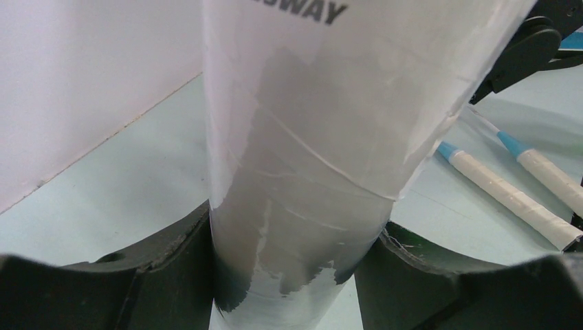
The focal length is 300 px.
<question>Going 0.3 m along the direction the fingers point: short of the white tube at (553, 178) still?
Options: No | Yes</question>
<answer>No</answer>
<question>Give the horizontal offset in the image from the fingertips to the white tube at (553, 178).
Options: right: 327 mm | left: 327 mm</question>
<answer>right: 327 mm</answer>
